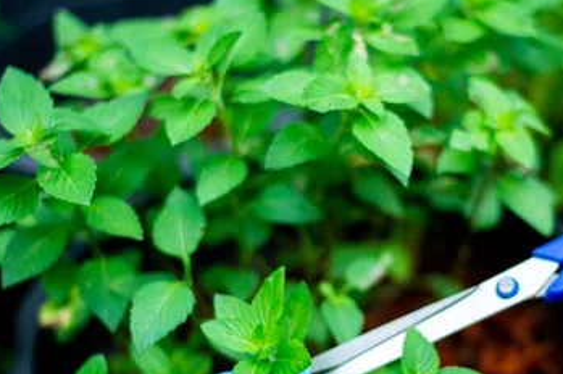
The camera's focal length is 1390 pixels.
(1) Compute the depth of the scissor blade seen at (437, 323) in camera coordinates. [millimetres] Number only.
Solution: 636
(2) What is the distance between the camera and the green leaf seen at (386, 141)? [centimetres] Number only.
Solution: 62.4
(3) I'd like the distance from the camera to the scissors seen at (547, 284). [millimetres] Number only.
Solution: 638
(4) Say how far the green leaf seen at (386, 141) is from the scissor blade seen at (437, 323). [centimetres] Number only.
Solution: 8.7
